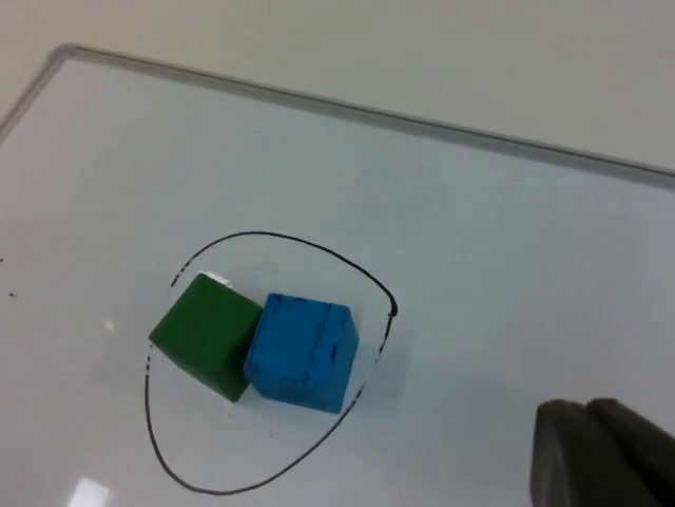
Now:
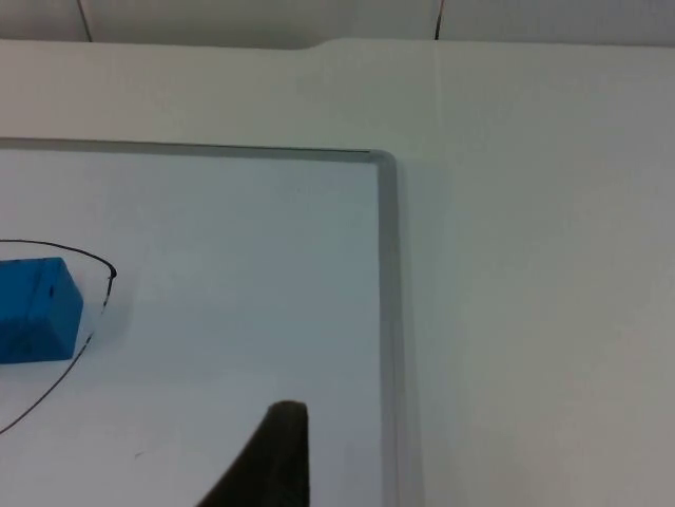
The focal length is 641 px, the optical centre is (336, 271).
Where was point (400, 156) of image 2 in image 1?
out of view
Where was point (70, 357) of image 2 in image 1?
[338, 411]
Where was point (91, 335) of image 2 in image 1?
[362, 388]
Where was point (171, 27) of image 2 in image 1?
out of view
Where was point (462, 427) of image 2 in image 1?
out of view
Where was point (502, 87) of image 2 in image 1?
out of view
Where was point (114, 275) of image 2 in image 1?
[395, 312]
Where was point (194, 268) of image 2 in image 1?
[487, 323]
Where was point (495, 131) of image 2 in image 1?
out of view
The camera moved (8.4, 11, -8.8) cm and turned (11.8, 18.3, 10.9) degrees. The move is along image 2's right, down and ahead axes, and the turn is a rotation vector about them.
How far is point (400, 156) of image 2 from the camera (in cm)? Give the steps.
In image 1: out of view, so can't triangulate
Depth ≈ 56.8 cm
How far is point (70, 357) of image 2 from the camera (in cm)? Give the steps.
In image 1: (338, 411)
Lens distortion: small
Without the rotation = (338, 411) rotated by (-11.8, -18.3, -10.9) degrees = (163, 586)
Parallax in y = 586 − 357 = 229 px
Pixels from centre = 586 − 271 = 315 px
Depth = (focal length × move down − pixels from centre × move ahead) / parallax = (641 × 11 − 315 × (-8.8)) / 229 = (7051 − (-2772)) / 229 = 9823 / 229 = 42.9 cm
